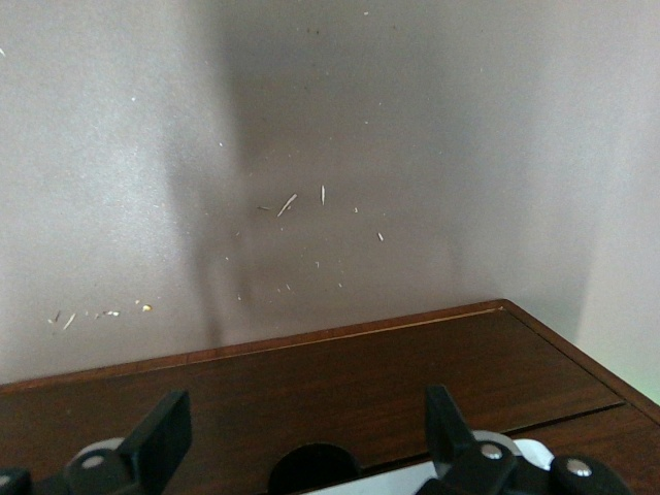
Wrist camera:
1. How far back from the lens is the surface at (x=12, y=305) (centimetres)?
22 cm
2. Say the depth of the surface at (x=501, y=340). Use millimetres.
255 mm
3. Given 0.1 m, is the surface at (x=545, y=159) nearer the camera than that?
No
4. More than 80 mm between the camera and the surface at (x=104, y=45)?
Yes
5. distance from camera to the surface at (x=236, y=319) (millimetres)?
256 mm
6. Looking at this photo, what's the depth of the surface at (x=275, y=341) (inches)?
10 in
